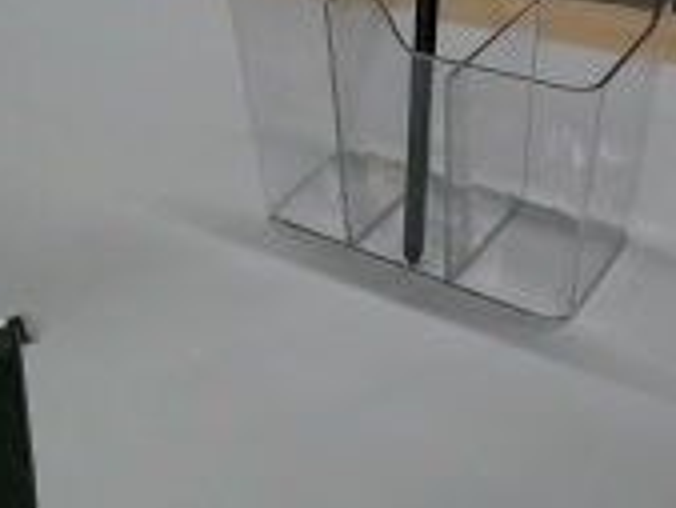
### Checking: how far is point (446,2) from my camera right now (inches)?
Point (446,2) sits about 12.0 inches away.

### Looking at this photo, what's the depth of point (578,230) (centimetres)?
The depth is 25.9 centimetres.

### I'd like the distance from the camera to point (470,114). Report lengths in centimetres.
That's 25.5 centimetres.

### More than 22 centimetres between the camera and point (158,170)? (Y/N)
Y

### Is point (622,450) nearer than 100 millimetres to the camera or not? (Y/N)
N

